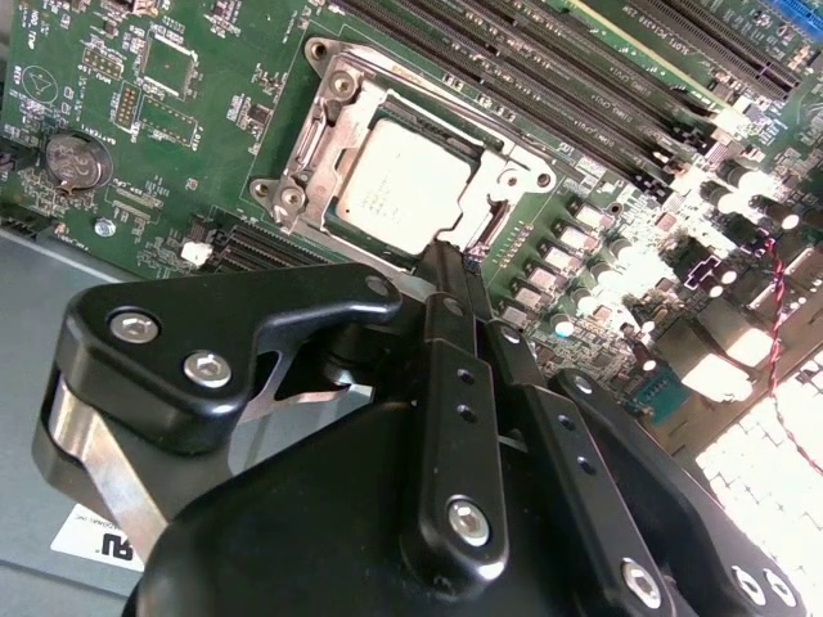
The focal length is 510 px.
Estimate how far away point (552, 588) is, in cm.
6.8
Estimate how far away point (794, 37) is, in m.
0.170
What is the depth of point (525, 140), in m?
0.187
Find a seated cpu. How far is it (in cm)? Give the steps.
Location: (409, 187)
Endpoints: (356, 165), (457, 217)
Apparent size = √((457 - 356)² + (217 - 165)²) = 114 px
Physical size ≈ 4.2 cm
Depth = focal length × physical size / apparent size = 510 × 4.2 / 114 = 18.8 cm
